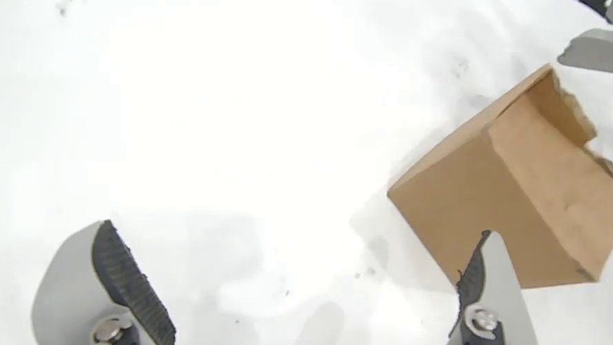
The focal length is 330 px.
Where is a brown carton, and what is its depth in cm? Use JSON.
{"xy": [517, 172], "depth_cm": 13.8}
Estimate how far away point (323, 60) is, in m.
0.217
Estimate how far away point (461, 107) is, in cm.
25.4
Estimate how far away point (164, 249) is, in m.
0.158
